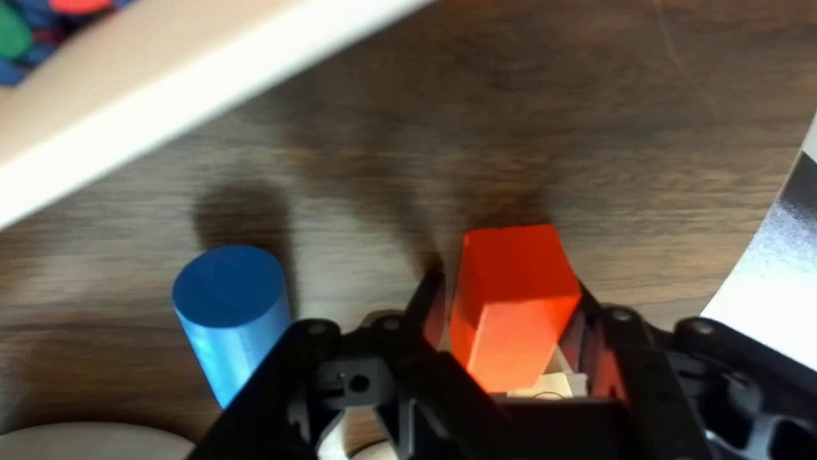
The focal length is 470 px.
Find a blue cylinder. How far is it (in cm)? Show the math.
Position in the image: (233, 313)
Endpoints: (189, 342), (287, 296)
Size in the image = √((287 − 189)² + (342 − 296)²) = 108 px
True size ≈ 2.8 cm
Distance from the camera = focal length × true size ÷ size in the image = 470 × 2.8 ÷ 108 = 12.2 cm
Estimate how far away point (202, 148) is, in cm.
11.5
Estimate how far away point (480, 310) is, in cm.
13.5
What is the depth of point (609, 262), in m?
0.172
